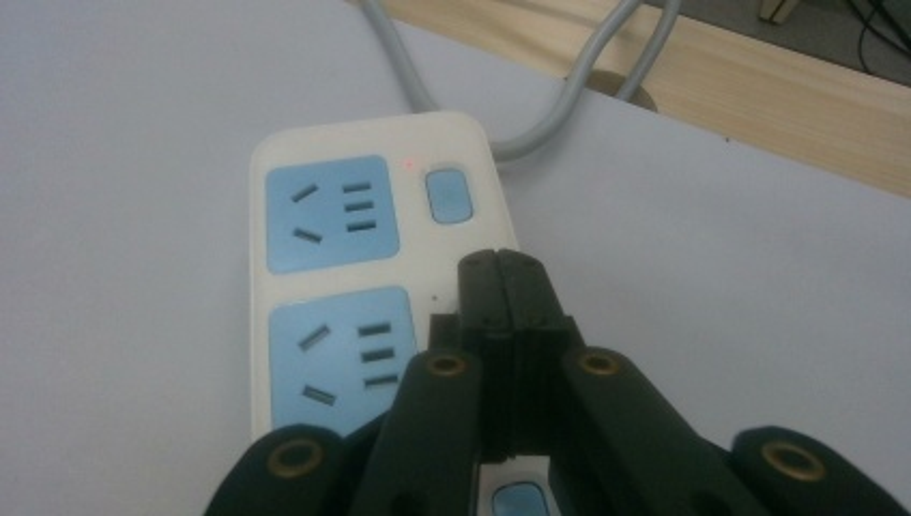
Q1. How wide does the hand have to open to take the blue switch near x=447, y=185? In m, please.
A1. 0.011

